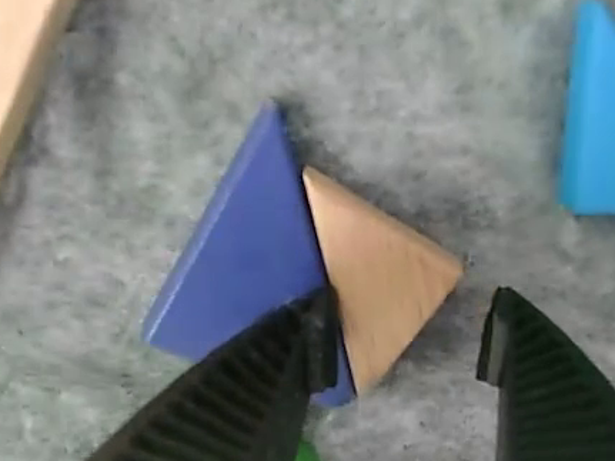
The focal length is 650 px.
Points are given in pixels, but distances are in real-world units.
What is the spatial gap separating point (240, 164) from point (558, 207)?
0.060 m

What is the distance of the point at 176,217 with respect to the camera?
0.124 metres

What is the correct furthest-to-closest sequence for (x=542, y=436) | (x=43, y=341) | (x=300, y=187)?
(x=43, y=341) → (x=300, y=187) → (x=542, y=436)

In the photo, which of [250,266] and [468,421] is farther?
[468,421]

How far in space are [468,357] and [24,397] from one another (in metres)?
0.093

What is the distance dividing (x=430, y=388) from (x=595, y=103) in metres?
0.069

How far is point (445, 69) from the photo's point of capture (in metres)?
0.110

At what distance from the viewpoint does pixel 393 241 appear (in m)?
0.115

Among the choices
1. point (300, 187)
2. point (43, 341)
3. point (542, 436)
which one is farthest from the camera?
point (43, 341)

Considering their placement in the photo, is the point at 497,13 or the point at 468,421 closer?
the point at 497,13

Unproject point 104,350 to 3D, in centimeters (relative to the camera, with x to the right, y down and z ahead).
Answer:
(-4.1, 2.4, 13.8)

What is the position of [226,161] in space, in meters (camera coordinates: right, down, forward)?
(-0.015, -0.013, 0.119)

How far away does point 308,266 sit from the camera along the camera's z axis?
0.121 meters

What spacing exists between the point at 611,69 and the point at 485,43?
0.021 metres

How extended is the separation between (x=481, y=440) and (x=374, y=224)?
0.205 ft

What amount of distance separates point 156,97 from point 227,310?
42mm

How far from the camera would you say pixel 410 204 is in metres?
0.122

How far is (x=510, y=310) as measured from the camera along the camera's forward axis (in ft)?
0.363

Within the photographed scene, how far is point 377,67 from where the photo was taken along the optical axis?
0.111m

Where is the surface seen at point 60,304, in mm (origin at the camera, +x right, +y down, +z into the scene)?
(-48, 14, 133)

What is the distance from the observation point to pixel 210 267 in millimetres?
122

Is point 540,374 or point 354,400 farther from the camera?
point 354,400

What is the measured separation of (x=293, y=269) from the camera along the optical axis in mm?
121
